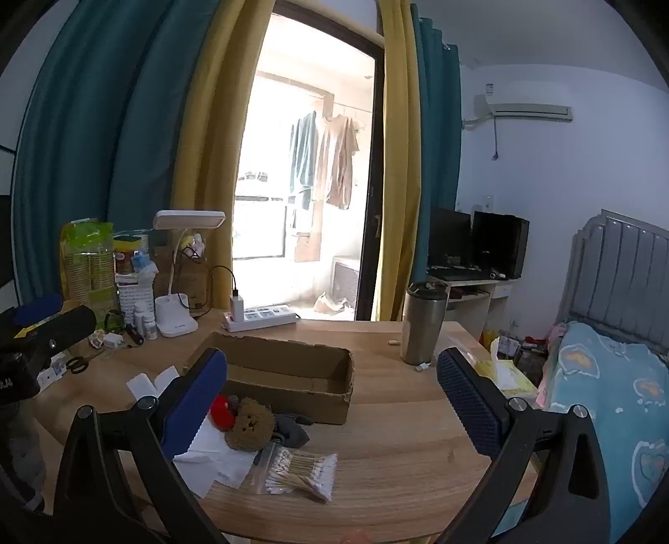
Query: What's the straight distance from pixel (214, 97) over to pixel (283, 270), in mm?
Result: approx. 1594 millimeters
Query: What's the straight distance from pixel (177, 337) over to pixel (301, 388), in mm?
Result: approx. 332 millimeters
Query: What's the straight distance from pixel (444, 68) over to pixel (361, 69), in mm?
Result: approx. 639 millimeters
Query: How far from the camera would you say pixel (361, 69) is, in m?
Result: approx. 1.384 meters
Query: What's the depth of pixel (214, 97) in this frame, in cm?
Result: approx. 63.1 centimeters
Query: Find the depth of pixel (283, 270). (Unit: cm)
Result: approx. 212.7 centimeters
